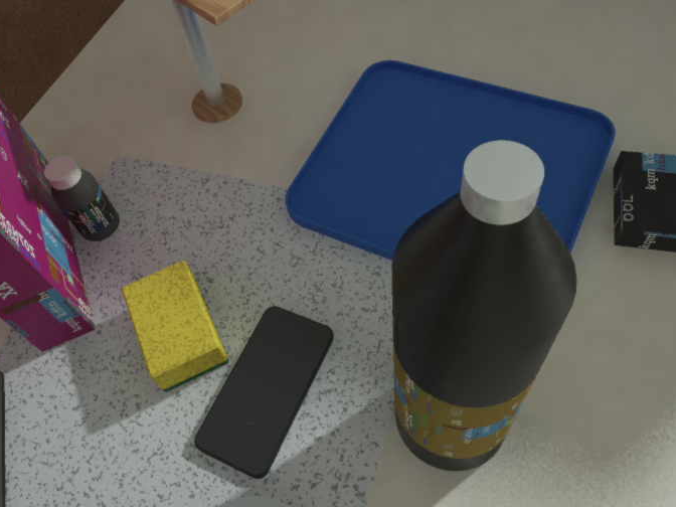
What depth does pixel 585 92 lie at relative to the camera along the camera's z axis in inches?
26.78

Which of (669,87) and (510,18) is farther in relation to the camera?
(510,18)

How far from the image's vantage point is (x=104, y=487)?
50.1 centimetres

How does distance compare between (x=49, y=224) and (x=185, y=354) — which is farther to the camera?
(x=49, y=224)

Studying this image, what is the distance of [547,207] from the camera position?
1.981ft

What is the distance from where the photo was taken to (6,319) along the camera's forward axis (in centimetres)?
51.2

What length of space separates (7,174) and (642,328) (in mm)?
544

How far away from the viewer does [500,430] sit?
1.361ft

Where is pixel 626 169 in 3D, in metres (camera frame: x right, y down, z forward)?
(0.261, -0.076, 0.590)

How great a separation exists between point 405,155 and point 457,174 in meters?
0.057

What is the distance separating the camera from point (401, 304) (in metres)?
0.308

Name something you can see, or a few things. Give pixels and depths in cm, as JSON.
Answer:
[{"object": "sponge", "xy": [174, 327], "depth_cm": 52.9}, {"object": "box", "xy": [665, 203], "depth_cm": 56.7}, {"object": "tray", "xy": [426, 148], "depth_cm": 65.5}, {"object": "bottle", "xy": [476, 309], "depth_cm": 28.1}]

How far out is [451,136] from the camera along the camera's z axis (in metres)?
0.660

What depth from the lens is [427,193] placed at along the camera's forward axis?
0.624 meters

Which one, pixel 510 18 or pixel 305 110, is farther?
pixel 510 18

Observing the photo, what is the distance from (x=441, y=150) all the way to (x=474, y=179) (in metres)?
0.415

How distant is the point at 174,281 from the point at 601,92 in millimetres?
481

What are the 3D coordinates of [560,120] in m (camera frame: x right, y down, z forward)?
(0.227, -0.136, 0.658)
